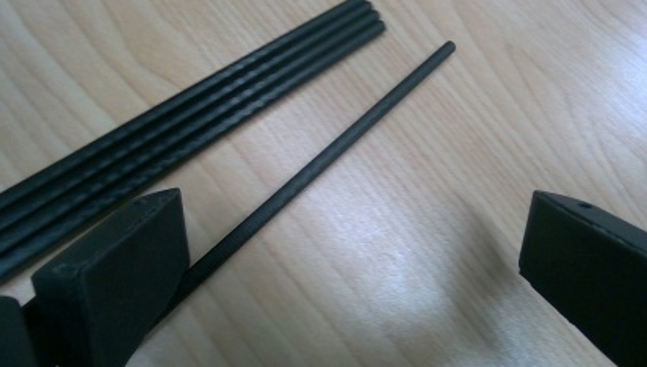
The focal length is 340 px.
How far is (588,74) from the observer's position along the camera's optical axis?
4.95 inches

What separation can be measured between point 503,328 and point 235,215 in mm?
83

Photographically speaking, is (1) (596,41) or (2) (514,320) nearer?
(2) (514,320)

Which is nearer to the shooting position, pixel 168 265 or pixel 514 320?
pixel 168 265

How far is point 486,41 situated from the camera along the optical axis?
0.13 m

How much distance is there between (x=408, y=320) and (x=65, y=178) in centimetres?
10.5

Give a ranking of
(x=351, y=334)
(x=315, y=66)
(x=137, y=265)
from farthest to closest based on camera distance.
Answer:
(x=315, y=66), (x=351, y=334), (x=137, y=265)

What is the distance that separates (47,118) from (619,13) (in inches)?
8.37

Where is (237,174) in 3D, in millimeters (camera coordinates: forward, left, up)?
(103, 26, 3)

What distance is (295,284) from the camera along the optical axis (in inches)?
3.73

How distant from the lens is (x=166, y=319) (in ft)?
0.29

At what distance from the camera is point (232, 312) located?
9.1cm

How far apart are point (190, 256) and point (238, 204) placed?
2.0cm

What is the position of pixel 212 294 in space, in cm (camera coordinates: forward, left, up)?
(9.2, 3.0, -3.0)

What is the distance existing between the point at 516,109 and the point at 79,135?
5.66 inches

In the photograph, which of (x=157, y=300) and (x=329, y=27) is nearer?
(x=157, y=300)

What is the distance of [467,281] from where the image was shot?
9.9cm

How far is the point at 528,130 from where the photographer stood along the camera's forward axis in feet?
0.38

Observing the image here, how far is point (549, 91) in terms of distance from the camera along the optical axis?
0.12 m

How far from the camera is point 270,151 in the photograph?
10.7 cm

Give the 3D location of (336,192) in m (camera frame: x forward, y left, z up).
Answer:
(0.104, -0.004, -0.003)

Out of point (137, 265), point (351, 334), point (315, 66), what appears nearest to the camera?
point (137, 265)

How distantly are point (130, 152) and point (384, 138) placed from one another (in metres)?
0.08
